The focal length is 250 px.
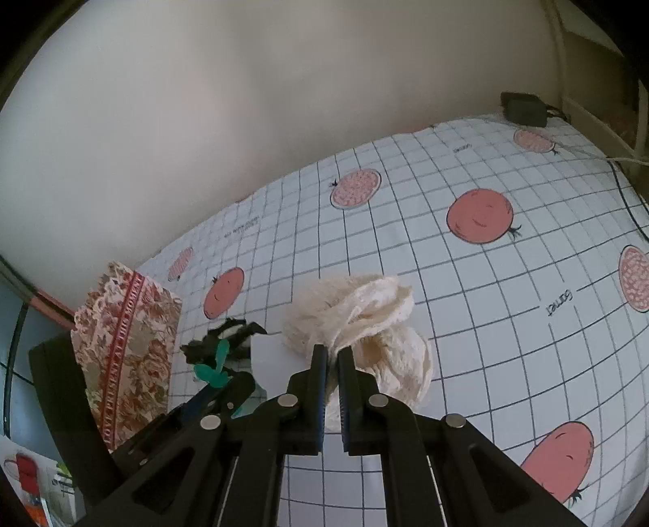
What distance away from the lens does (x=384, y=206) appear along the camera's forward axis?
0.244 metres

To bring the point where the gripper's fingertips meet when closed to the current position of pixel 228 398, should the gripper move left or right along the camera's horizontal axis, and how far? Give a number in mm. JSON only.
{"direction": "left", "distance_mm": 68}

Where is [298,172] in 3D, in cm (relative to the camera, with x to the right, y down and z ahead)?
(-4.6, -17.1, 34.9)

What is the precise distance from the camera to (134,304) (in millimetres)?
242

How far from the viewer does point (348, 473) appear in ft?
0.445

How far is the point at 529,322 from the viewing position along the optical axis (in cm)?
13.1

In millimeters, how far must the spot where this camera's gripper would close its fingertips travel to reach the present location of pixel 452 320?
93

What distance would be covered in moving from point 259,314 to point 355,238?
121 millimetres

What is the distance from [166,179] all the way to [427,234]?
49.1 centimetres

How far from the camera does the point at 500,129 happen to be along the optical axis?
23.0cm

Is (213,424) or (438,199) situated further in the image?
(438,199)

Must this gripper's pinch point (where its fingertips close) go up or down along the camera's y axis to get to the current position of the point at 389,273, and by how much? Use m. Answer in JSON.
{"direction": "up", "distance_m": 0.046}

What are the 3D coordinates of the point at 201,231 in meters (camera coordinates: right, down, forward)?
(-0.232, -0.099, 0.409)

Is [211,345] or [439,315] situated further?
[211,345]

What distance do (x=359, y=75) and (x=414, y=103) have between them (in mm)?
101

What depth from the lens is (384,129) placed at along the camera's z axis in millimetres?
352

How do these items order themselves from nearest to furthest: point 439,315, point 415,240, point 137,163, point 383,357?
point 383,357 → point 439,315 → point 415,240 → point 137,163

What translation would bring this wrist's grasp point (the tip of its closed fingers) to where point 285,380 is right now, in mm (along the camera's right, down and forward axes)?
(-32, 31, 39)

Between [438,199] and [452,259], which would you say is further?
[438,199]

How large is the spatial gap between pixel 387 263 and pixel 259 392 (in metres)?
0.156

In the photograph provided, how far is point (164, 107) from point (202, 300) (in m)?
0.346

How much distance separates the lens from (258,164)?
0.402 m

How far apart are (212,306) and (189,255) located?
0.164 metres

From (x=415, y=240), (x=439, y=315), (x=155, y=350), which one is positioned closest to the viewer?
(x=439, y=315)

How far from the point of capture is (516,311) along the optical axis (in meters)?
0.140

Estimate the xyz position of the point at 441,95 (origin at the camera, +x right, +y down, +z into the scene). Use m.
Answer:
(0.185, -0.311, 0.287)

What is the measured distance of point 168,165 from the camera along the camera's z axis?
0.373 m
